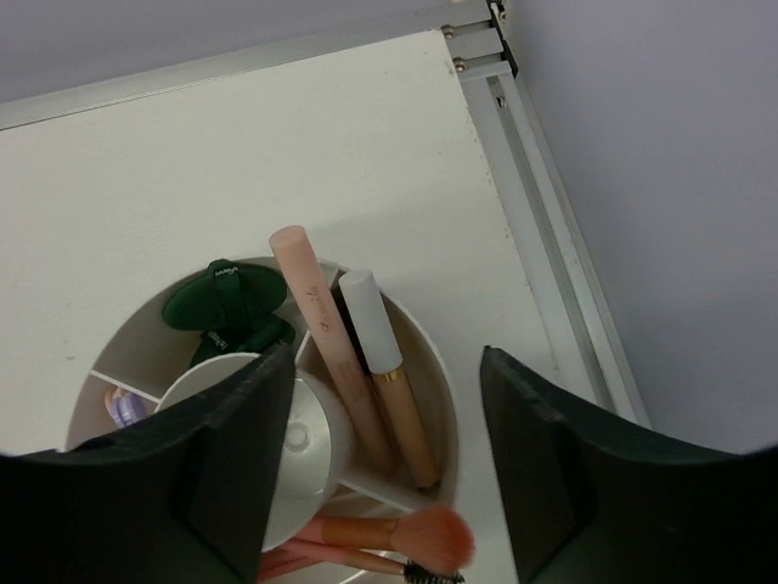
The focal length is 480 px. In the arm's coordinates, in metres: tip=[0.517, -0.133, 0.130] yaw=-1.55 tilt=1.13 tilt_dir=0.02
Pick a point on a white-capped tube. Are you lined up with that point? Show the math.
White-capped tube: at (387, 389)
Going straight down, the gripper lands at: (386, 367)
Error right in the picture: about 0.001 m
Error up in the picture: about -0.008 m
Picture right, in the arm's axes = (cos(yaw), sin(yaw)) = (cos(-1.55), sin(-1.55)) = (0.021, -1.000)
Picture up, in the arm's axes = (-sin(yaw), cos(yaw)) = (1.000, 0.021)
Move = error right * picture right + error up * picture up = 0.001 * (0.021, -1.000) + (-0.008) * (1.000, 0.021) = (-0.008, -0.001) m
New position = tip + move = (0.517, -0.133) + (-0.008, -0.001) = (0.509, -0.134) m
Length of the move = sqrt((-0.008)^2 + (-0.001)^2) = 0.008 m
Lined up (within 0.02 m)? 0.008 < 0.02, so yes
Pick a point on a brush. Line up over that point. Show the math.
Brush: at (413, 535)
Going straight down, the gripper lands at: (386, 367)
Error right in the picture: about 0.009 m
Error up in the picture: about -0.055 m
Picture right, in the arm's axes = (cos(yaw), sin(yaw)) = (cos(-1.55), sin(-1.55)) = (0.021, -1.000)
Picture up, in the arm's axes = (-sin(yaw), cos(yaw)) = (1.000, 0.021)
Move = error right * picture right + error up * picture up = 0.009 * (0.021, -1.000) + (-0.055) * (1.000, 0.021) = (-0.055, -0.010) m
New position = tip + move = (0.517, -0.133) + (-0.055, -0.010) = (0.462, -0.143) m
Length of the move = sqrt((-0.055)^2 + (-0.010)^2) = 0.056 m
Lined up before moving (within 0.02 m)? 0.056 >= 0.02, so no
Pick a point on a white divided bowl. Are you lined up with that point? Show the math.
White divided bowl: at (447, 408)
Going straight down, the gripper lands at: (386, 367)
Error right in the picture: about 0.024 m
Error up in the picture: about -0.013 m
Picture right, in the arm's axes = (cos(yaw), sin(yaw)) = (cos(-1.55), sin(-1.55)) = (0.021, -1.000)
Picture up, in the arm's axes = (-sin(yaw), cos(yaw)) = (1.000, 0.021)
Move = error right * picture right + error up * picture up = 0.024 * (0.021, -1.000) + (-0.013) * (1.000, 0.021) = (-0.012, -0.024) m
New position = tip + move = (0.517, -0.133) + (-0.012, -0.024) = (0.505, -0.157) m
Length of the move = sqrt((-0.012)^2 + (-0.024)^2) = 0.027 m
Lined up (within 0.02 m)? 0.027 >= 0.02, so no
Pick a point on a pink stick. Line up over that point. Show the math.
Pink stick: at (333, 346)
Going straight down, the gripper lands at: (386, 367)
Error right in the picture: about -0.018 m
Error up in the picture: about 0.007 m
Picture right, in the arm's axes = (cos(yaw), sin(yaw)) = (cos(-1.55), sin(-1.55)) = (0.021, -1.000)
Picture up, in the arm's axes = (-sin(yaw), cos(yaw)) = (1.000, 0.021)
Move = error right * picture right + error up * picture up = -0.018 * (0.021, -1.000) + 0.007 * (1.000, 0.021) = (0.007, 0.018) m
New position = tip + move = (0.517, -0.133) + (0.007, 0.018) = (0.524, -0.115) m
Length of the move = sqrt(0.007^2 + 0.018^2) = 0.019 m
Lined up before moving (within 0.02 m)? 0.019 < 0.02, so yes
